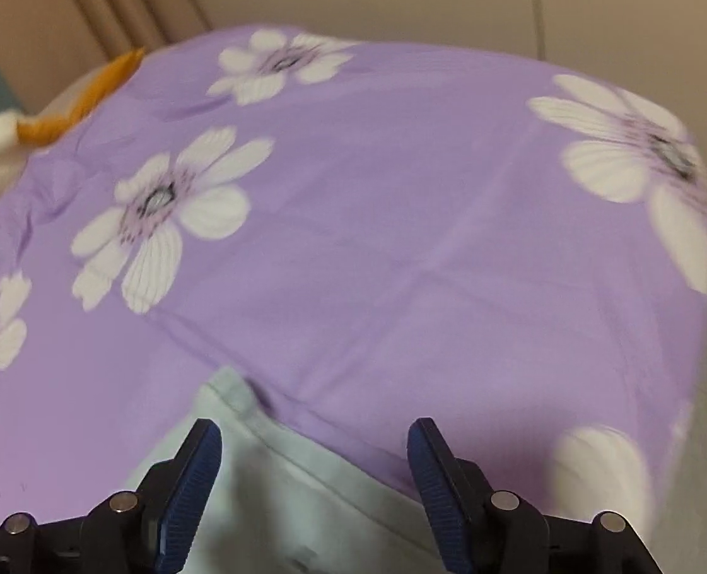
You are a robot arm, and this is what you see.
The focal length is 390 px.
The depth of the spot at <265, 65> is 50 cm.
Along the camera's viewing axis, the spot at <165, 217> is 31 cm out.
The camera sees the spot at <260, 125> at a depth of 37 cm.
